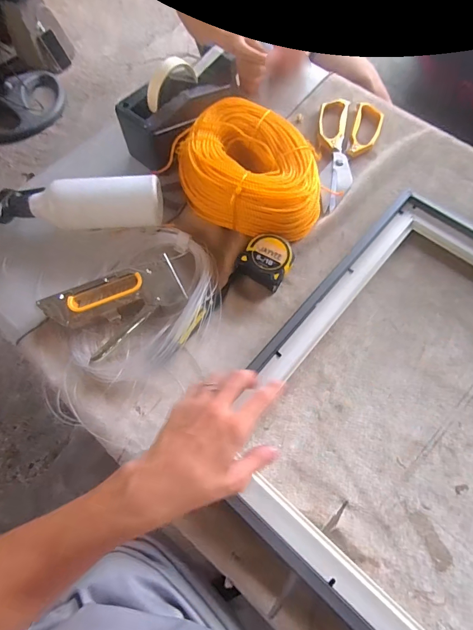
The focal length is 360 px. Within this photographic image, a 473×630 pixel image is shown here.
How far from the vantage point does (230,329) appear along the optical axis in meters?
0.468

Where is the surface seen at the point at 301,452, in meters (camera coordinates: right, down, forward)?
(0.075, 0.158, 0.410)

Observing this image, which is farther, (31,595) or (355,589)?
(355,589)

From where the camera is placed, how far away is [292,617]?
0.346 m

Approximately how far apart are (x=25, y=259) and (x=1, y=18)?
76.70 inches

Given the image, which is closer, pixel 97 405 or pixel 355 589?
pixel 355 589

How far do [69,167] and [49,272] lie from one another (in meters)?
0.198

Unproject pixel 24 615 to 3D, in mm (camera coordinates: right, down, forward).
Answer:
(-147, 208, 246)

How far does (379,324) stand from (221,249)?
0.242 m

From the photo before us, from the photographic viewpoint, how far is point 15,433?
3.782 ft

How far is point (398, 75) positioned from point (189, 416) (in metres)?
2.158

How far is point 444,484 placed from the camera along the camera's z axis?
1.290 ft

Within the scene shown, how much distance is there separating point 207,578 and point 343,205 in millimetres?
517

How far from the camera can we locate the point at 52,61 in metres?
1.813

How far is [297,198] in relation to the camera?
465 mm

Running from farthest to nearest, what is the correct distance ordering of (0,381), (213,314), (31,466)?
(0,381) → (31,466) → (213,314)

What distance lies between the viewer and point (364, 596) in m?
0.342

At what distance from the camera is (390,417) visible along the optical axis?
0.425 meters

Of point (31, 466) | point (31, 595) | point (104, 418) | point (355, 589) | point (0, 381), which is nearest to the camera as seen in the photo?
point (31, 595)

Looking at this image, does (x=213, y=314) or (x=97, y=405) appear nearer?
(x=97, y=405)

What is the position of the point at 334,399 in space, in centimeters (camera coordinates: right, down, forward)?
(11.9, 10.3, 43.4)

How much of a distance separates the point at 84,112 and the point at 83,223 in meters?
1.632

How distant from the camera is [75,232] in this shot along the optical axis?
511 mm
